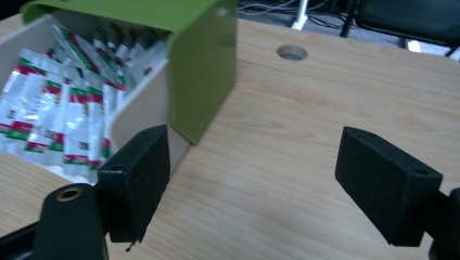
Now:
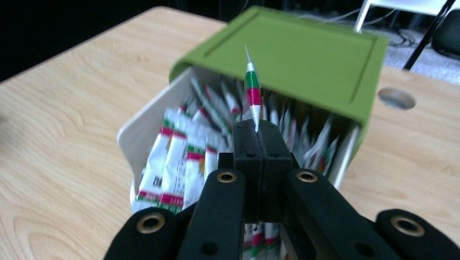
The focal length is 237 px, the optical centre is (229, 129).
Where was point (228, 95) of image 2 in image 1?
[96, 39]
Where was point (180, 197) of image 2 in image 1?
[32, 125]
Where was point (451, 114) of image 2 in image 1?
[335, 61]
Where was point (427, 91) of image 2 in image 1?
[320, 45]
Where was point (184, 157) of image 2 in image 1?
[42, 91]
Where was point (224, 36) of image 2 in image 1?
out of view
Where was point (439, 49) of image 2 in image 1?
[361, 23]
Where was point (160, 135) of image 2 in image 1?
[15, 72]
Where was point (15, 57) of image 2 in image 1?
out of view
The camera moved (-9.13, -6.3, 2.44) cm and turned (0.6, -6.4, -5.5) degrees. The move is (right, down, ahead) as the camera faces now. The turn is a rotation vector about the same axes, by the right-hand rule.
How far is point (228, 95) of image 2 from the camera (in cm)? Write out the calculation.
In image 1: (96, 39)
Lens distortion: small
Corrected for the turn = (96, 39) rotated by (-0.6, 6.4, 5.5) degrees = (138, 36)
Parallax in x = 138 - 228 = -90 px
Pixels from centre = 138 - 229 = -91 px
Depth = (focal length * move right - pixels from centre * move ahead) / parallax = (237 * (-9.13) - (-91) * 2.44) / (-90) = (-2163.81 - (-222.04)) / (-90) = -1941.77 / (-90) = 21.6 cm
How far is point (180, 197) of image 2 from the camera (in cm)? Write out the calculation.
In image 1: (32, 125)
Lens distortion: small
Corrected for the turn = (32, 125) rotated by (-0.6, 6.4, 5.5) degrees = (74, 112)
Parallax in x = 74 - 180 = -106 px
Pixels from centre = 74 - 229 = -155 px
Depth = (focal length * move right - pixels from centre * move ahead) / parallax = (237 * (-9.13) - (-155) * 2.44) / (-106) = (-2163.81 - (-378.2)) / (-106) = -1785.61 / (-106) = 16.8 cm
